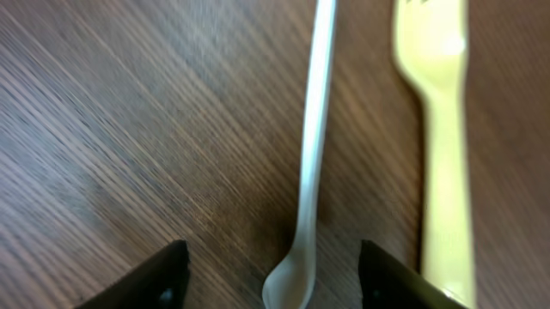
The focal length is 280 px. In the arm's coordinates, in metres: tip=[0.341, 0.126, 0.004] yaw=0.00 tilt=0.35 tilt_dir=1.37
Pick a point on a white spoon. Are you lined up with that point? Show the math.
White spoon: at (289, 283)
Spot straight below the gripper: (270, 235)
Error right in the image ≈ 0.008 m
Error up in the image ≈ -0.021 m
Image right, in the arm's axes = (cos(yaw), sin(yaw)) = (cos(0.00), sin(0.00)) = (1.000, 0.000)
Image up, in the arm's axes = (-sin(yaw), cos(yaw)) = (0.000, 1.000)
Move = error right × image right + error up × image up = 0.008 × (1.000, 0.000) + (-0.021) × (0.000, 1.000) = (0.008, -0.021) m
Goal = tip + move = (0.341, 0.126) + (0.008, -0.021) = (0.349, 0.105) m
Distance to move = √(0.008² + (-0.021)²) = 0.022 m
Lined up (within 0.02 m)? 0.022 ≥ 0.02, so no
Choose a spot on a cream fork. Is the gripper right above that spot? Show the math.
Cream fork: at (430, 21)
Spot straight below the gripper: (270, 235)
Error right in the image ≈ 0.057 m
Error up in the image ≈ 0.082 m
Image right, in the arm's axes = (cos(yaw), sin(yaw)) = (cos(0.00), sin(0.00)) = (1.000, 0.000)
Image up, in the arm's axes = (-sin(yaw), cos(yaw)) = (0.000, 1.000)
Move = error right × image right + error up × image up = 0.057 × (1.000, 0.000) + 0.082 × (0.000, 1.000) = (0.057, 0.082) m
Goal = tip + move = (0.341, 0.126) + (0.057, 0.082) = (0.398, 0.208) m
Distance to move = √(0.057² + 0.082²) = 0.100 m
Lined up (within 0.02 m)? 0.100 ≥ 0.02, so no
